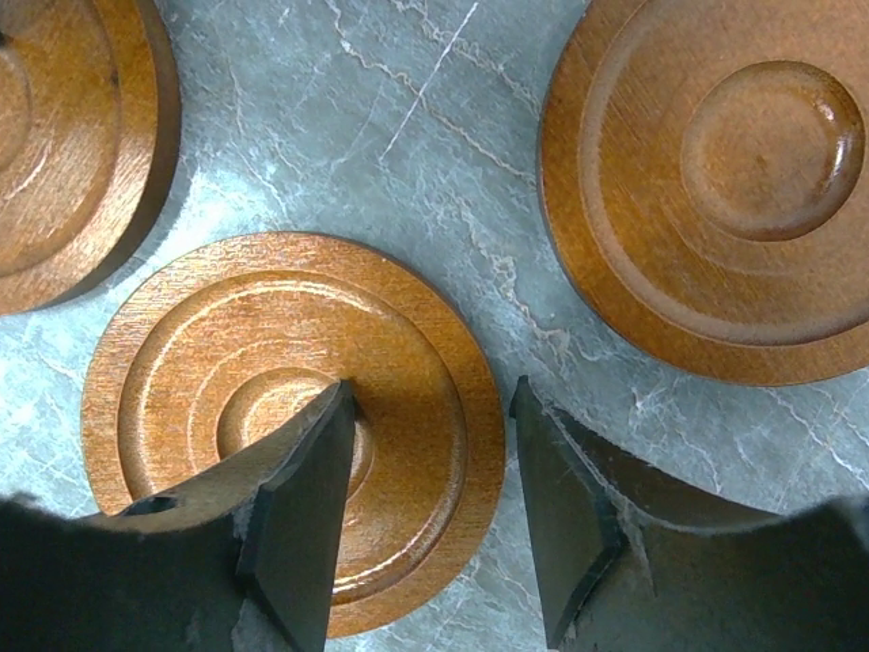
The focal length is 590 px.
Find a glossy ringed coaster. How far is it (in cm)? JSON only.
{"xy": [277, 313], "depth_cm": 14.6}
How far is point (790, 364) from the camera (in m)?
0.140
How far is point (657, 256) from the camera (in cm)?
14.0
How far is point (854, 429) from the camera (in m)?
0.153
